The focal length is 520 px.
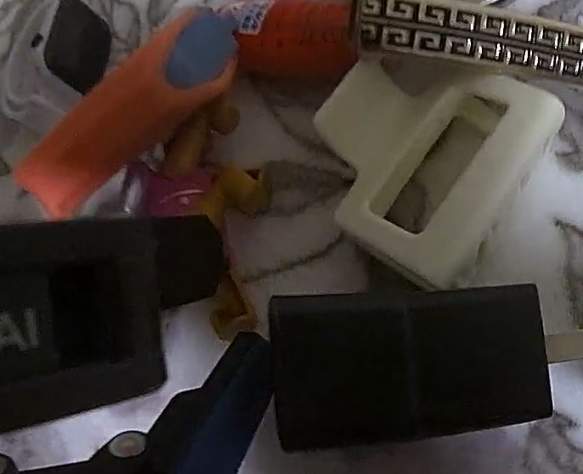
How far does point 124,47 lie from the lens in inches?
7.52

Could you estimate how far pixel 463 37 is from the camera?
4.23 inches

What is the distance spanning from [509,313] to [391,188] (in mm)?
43

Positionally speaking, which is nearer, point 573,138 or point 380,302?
point 380,302

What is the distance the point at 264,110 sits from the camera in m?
0.16

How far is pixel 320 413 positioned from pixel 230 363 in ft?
0.07

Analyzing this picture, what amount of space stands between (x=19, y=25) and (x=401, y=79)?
21.0 centimetres

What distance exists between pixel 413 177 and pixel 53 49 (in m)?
0.14

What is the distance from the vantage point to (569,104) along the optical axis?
0.420ft

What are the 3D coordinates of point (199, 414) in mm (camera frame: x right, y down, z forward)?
(-17, 31, 88)

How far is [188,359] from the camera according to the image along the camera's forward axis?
147 millimetres

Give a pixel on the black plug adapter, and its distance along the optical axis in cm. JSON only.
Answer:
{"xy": [415, 377], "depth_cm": 8.8}

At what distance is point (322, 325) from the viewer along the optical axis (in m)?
0.09

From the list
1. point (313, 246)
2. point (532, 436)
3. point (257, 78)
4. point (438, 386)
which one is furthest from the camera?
point (257, 78)

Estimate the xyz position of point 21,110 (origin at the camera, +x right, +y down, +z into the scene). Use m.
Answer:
(-0.106, -0.044, 0.177)

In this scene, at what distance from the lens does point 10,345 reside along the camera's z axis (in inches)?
2.11

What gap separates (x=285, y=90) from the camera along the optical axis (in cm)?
15.9

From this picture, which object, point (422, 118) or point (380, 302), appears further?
point (422, 118)
